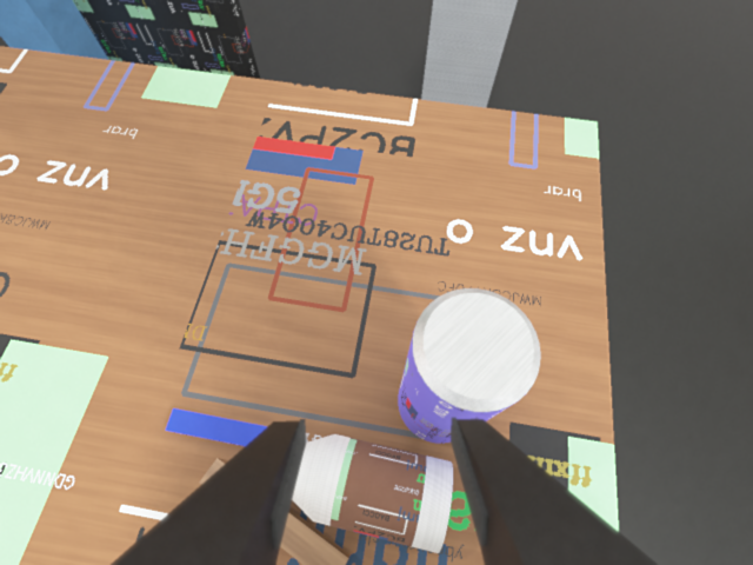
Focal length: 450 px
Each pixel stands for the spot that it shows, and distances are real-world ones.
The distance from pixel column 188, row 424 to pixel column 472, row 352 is 20.8 cm.
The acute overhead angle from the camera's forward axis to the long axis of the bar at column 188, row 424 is 80 deg.
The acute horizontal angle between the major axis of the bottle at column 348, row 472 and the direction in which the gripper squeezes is 13 deg.
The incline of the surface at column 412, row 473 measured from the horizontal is 29 deg.
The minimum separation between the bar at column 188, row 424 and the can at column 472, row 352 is 8.5 cm.
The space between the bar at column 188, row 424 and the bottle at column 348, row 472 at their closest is 1.4 cm.
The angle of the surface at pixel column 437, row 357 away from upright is 90 deg.
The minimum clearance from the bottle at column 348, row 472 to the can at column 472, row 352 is 1.1 cm.
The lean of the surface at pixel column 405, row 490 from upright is 84 deg.
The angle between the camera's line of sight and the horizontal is 65 deg.
